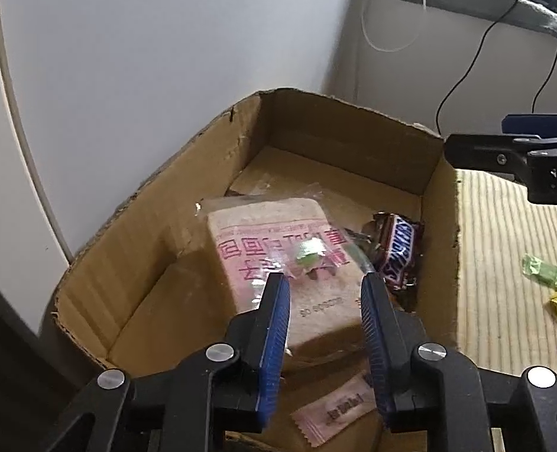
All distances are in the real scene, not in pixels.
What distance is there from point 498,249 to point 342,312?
187 mm

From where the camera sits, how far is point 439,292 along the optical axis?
182 mm

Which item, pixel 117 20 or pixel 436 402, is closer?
pixel 436 402

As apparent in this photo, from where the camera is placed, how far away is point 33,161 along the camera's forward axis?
0.114 meters

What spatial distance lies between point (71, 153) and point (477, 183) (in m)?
0.354

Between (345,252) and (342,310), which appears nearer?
(342,310)

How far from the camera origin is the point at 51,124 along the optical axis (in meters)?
0.118

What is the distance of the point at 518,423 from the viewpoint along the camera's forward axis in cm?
5.7

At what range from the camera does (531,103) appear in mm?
517

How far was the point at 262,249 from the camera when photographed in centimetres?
19.9

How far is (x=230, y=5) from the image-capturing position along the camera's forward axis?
20.6 centimetres

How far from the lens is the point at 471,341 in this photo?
209 millimetres

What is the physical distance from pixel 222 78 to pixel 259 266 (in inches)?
5.48

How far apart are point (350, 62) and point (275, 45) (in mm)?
355

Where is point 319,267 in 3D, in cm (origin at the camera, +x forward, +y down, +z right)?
(19.4, 2.3, 2.1)

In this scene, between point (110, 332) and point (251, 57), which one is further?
point (251, 57)

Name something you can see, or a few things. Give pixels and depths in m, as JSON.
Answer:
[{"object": "small pink sachet", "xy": [335, 409], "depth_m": 0.169}]

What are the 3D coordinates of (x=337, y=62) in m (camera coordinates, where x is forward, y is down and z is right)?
(0.605, -0.295, 0.103)
